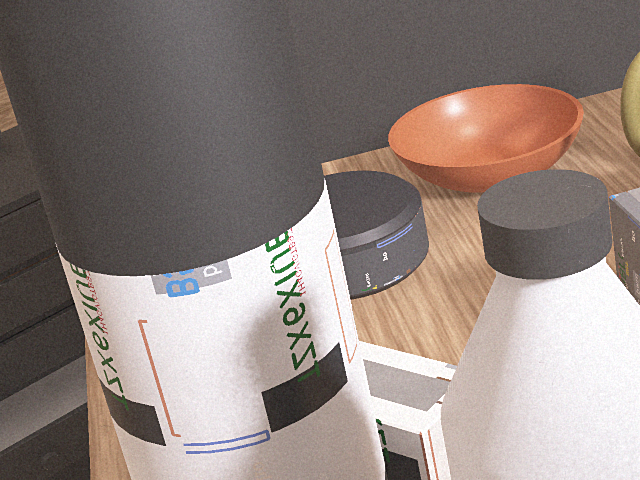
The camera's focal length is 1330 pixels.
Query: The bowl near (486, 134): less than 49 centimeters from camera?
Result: no
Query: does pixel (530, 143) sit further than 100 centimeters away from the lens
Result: no
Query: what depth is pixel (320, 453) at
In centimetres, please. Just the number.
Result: 43.0
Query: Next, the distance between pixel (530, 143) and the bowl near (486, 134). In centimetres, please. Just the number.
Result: 3.0
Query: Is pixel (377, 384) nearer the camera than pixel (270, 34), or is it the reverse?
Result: pixel (270, 34)
